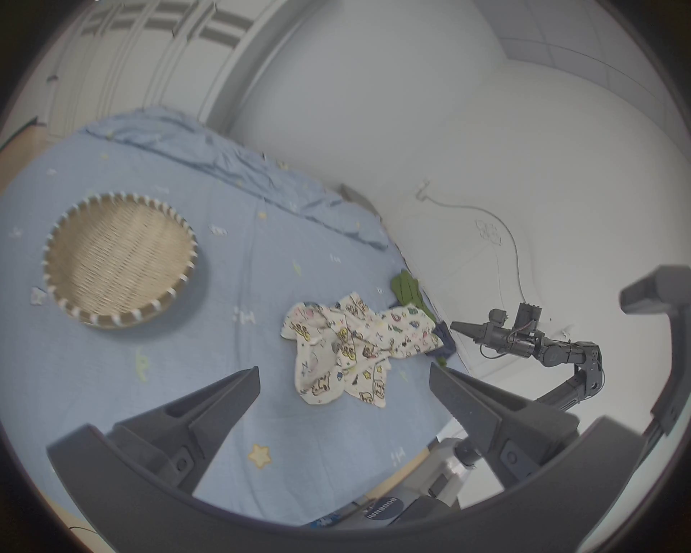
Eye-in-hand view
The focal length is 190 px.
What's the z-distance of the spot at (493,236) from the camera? 899 mm or so.
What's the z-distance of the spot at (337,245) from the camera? 790 mm or so.
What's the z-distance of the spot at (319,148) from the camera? 1455 mm or so.
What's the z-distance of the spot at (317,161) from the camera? 1541 mm or so.
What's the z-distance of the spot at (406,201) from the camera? 1479 mm or so.
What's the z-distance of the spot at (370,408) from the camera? 369 mm or so.
